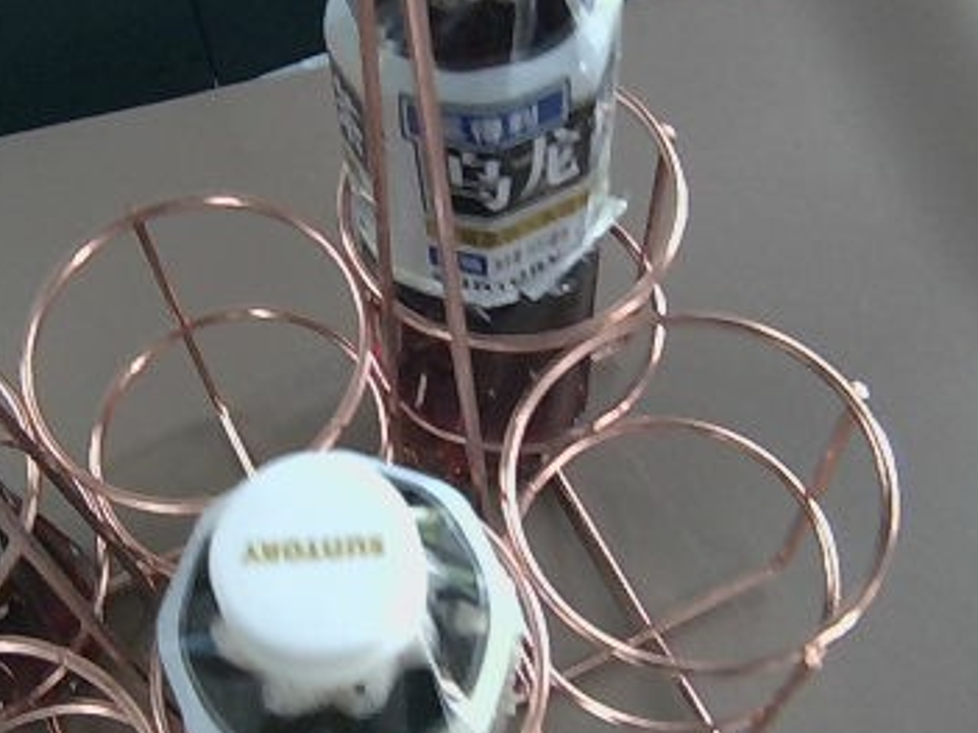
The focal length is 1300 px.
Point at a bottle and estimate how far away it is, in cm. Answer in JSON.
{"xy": [341, 622], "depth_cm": 20.7}
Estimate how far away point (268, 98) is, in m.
0.49
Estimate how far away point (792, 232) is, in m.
0.45
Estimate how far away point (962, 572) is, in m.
0.40
